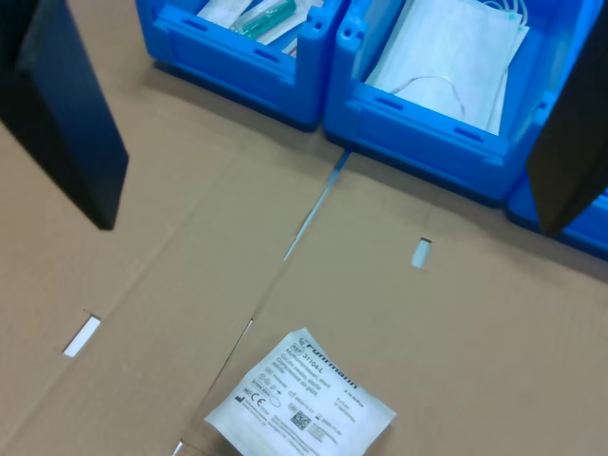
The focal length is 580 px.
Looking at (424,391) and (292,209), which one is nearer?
(424,391)

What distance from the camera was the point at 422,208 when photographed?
1.440 feet

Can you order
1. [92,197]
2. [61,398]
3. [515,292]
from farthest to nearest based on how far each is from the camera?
[515,292], [61,398], [92,197]

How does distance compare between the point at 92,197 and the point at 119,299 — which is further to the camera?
the point at 119,299

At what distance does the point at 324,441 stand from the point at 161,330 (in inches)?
4.63

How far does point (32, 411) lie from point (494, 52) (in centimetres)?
44.0

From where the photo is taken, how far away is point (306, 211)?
0.420 m

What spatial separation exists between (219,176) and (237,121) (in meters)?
0.060

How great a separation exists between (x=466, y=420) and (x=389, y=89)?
257 mm

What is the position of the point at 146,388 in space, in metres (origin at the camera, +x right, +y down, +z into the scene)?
(-0.088, 0.089, 0.325)

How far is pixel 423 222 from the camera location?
43.1cm

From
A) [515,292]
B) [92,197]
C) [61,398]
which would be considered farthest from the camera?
[515,292]

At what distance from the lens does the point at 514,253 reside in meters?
0.427

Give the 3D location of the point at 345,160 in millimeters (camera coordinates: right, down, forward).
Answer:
(30, -52, 457)

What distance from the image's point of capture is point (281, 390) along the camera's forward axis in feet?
1.004

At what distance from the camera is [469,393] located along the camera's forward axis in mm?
354

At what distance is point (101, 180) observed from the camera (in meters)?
0.108

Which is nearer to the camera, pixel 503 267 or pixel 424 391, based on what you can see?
pixel 424 391

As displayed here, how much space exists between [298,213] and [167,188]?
0.094 meters

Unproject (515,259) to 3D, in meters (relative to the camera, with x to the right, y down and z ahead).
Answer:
(0.150, 0.024, 0.423)

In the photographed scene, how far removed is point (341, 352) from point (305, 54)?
195 mm

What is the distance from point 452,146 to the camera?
0.409 m

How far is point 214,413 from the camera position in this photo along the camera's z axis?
0.959 ft
